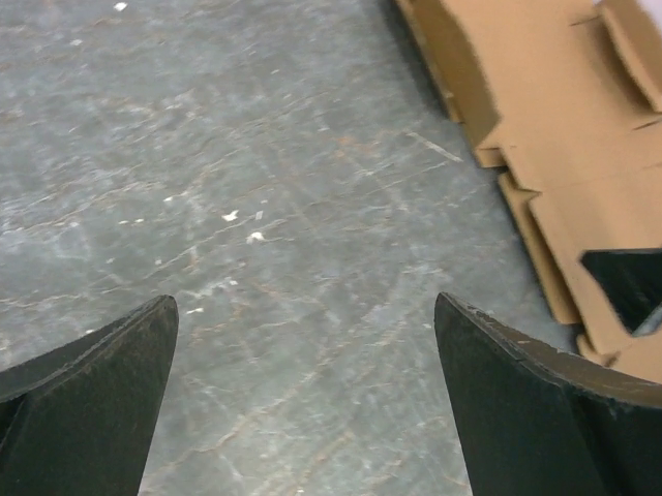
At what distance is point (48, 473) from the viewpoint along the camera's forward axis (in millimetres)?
74

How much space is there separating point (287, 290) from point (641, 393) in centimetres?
27.3

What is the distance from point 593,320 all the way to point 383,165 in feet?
0.831

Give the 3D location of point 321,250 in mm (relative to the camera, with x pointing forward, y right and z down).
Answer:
(357, -8, 2)

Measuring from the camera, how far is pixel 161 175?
32.2 centimetres

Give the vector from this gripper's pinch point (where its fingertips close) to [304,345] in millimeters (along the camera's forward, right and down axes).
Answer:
(174, -11, 52)

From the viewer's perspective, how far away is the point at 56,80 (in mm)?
313

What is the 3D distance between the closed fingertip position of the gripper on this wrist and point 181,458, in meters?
0.177

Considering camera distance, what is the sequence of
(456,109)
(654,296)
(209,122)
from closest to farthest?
(654,296) < (209,122) < (456,109)

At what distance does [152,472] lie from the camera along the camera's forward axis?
254mm

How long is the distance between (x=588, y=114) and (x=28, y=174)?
25.18 inches

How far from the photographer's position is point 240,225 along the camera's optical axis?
33.4cm

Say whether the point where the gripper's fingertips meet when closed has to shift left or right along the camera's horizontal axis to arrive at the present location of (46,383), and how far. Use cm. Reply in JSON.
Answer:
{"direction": "left", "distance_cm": 4.2}

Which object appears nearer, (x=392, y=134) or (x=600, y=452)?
(x=600, y=452)

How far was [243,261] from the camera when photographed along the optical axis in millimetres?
325

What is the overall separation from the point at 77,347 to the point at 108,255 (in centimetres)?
21.0

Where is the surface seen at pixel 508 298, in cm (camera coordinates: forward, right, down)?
(42.5, 16.5, 4.7)

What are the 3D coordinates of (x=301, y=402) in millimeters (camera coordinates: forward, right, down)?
(307, -21, 107)

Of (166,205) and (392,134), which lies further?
(392,134)

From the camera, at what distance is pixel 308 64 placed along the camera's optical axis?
42.4cm

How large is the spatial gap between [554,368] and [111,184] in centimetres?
30.0

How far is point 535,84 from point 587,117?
88mm

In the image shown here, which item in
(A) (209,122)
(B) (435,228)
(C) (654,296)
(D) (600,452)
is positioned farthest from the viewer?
(B) (435,228)

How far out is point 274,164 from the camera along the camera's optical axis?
1.203 feet

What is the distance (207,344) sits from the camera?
29.3 centimetres

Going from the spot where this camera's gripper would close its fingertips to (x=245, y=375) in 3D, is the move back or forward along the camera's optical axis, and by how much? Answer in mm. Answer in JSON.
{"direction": "forward", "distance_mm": 148}

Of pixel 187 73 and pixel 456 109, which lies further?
pixel 456 109
